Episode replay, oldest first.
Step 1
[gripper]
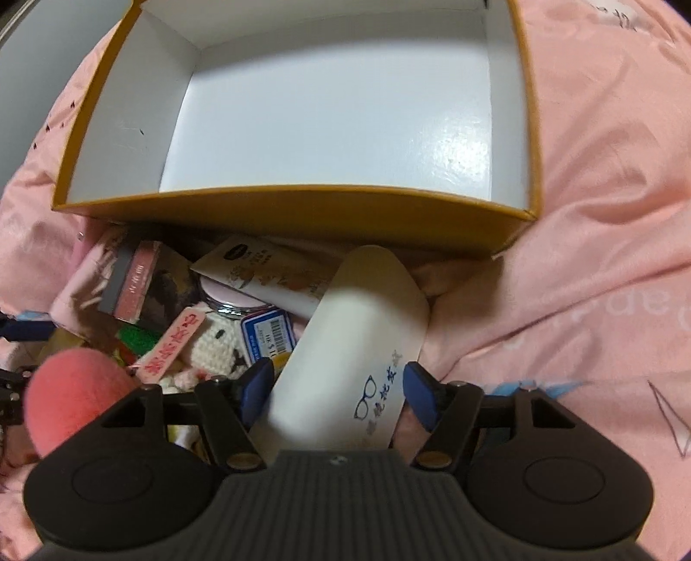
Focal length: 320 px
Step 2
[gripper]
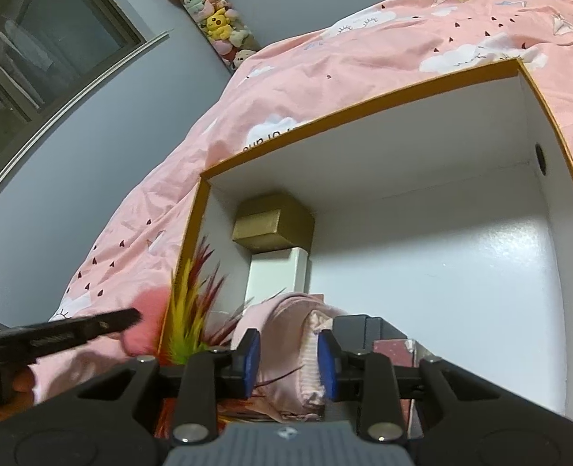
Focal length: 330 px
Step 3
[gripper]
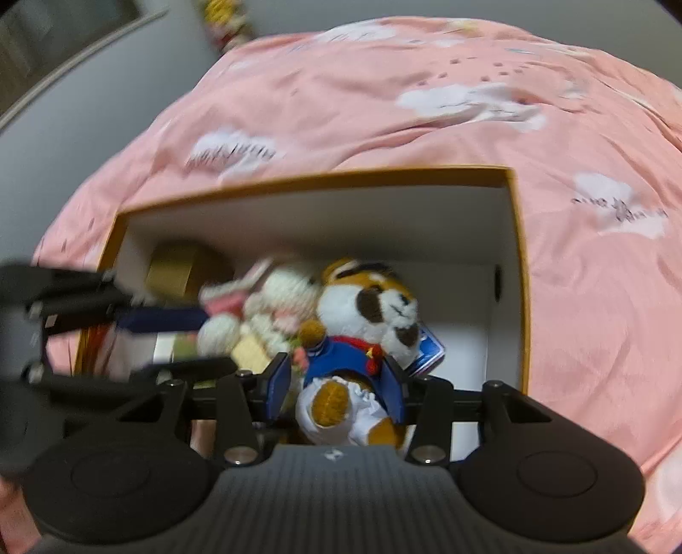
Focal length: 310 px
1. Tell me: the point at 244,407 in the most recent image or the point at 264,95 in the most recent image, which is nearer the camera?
The point at 244,407 in the most recent image, by the look of it.
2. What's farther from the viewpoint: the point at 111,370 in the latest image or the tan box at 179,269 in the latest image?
The tan box at 179,269 in the latest image is farther.
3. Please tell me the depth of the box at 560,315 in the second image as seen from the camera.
The camera is 7 in from the box at 560,315 in the second image.
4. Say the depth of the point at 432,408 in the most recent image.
I'd estimate 3 in.
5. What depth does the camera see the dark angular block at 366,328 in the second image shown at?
That's 8 in.
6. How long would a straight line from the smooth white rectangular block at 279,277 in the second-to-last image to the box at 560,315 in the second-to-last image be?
10 in
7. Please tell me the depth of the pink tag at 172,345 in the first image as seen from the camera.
The camera is 8 in from the pink tag at 172,345 in the first image.
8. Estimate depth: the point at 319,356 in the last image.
Somewhere near 6 in.
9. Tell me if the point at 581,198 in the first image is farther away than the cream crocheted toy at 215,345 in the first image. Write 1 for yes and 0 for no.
0
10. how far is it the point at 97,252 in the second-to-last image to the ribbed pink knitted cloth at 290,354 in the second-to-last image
~22 in
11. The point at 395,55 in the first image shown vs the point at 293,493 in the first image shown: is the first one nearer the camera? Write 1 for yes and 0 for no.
0
